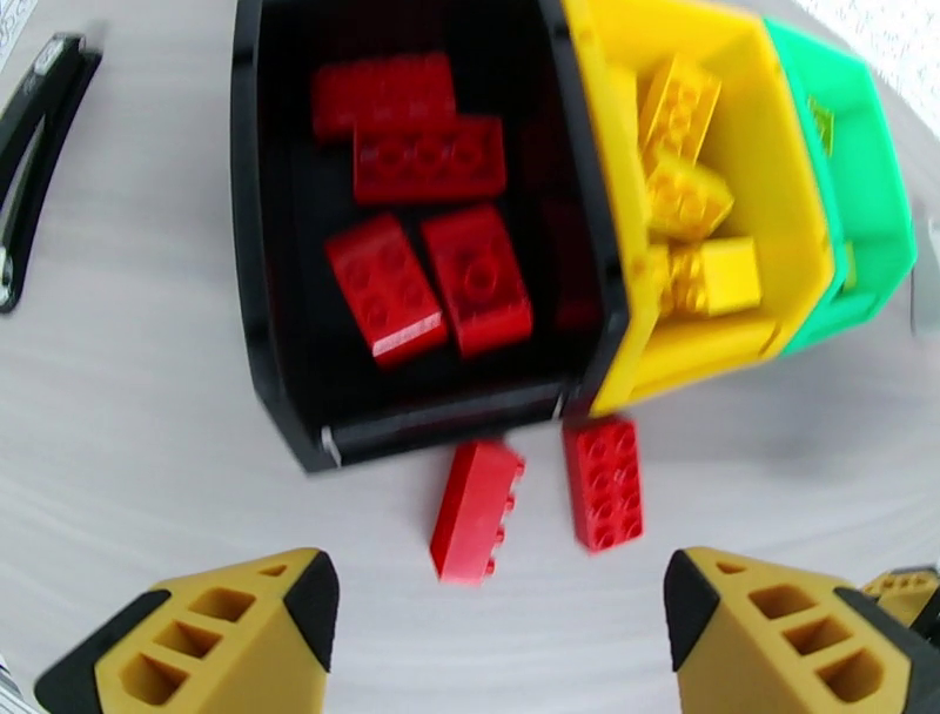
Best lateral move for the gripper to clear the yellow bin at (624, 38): left.
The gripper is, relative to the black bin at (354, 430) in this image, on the right.
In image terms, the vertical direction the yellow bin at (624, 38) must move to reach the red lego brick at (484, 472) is down.
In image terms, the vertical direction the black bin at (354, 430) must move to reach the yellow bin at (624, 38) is up.
